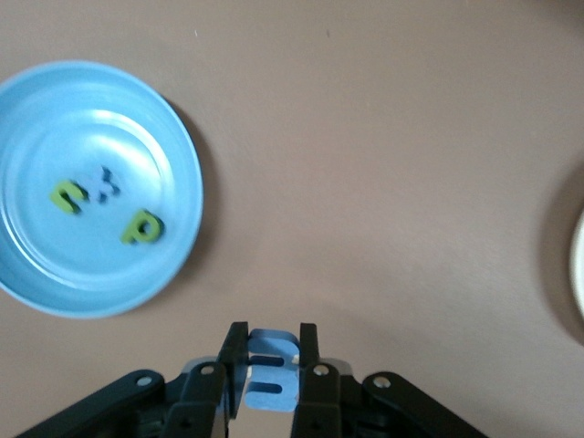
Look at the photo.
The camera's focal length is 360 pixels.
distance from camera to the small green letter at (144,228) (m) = 0.296
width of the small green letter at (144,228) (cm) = 2.6
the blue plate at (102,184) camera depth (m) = 0.292
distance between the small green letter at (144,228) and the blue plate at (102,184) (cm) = 5.0
